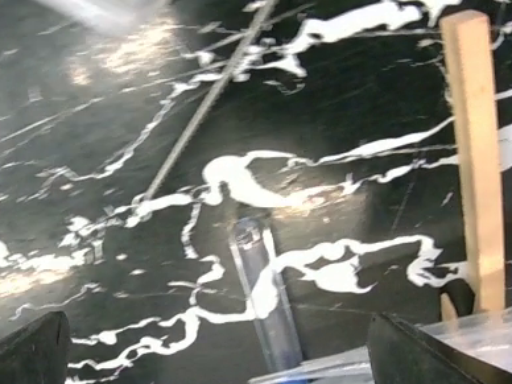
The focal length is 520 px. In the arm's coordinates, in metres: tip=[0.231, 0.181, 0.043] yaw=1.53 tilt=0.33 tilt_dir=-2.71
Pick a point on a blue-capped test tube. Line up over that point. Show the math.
Blue-capped test tube: at (254, 251)
Going straight down, the gripper lands at: (233, 253)
Gap right in the picture ~ 0.007 m
Gap up in the picture ~ 0.002 m
Picture right, in the arm's axes = (cos(yaw), sin(yaw)) = (cos(1.53), sin(1.53)) = (0.041, 0.999)
Picture up, in the arm's axes = (-sin(yaw), cos(yaw)) = (-0.999, 0.041)
Move = gap right * picture right + gap up * picture up = 0.007 * (0.041, 0.999) + 0.002 * (-0.999, 0.041) = (-0.002, 0.007) m
Target = tip + move = (0.231, 0.181) + (-0.002, 0.007) = (0.229, 0.188) m
Length of the move = sqrt((-0.002)**2 + 0.007**2) = 0.007 m
Already lined up (within 0.02 m)? 0.007 < 0.02, so yes
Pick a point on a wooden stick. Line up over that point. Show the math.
Wooden stick: at (465, 31)
Going straight down, the gripper lands at: (233, 253)
Gap right in the picture ~ 0.056 m
Gap up in the picture ~ 0.075 m
Picture right, in the arm's axes = (cos(yaw), sin(yaw)) = (cos(1.53), sin(1.53)) = (0.041, 0.999)
Picture up, in the arm's axes = (-sin(yaw), cos(yaw)) = (-0.999, 0.041)
Move = gap right * picture right + gap up * picture up = 0.056 * (0.041, 0.999) + 0.075 * (-0.999, 0.041) = (-0.073, 0.059) m
Target = tip + move = (0.231, 0.181) + (-0.073, 0.059) = (0.158, 0.240) m
Length of the move = sqrt((-0.073)**2 + 0.059**2) = 0.094 m
Already lined up (within 0.02 m)? 0.094 >= 0.02, so no
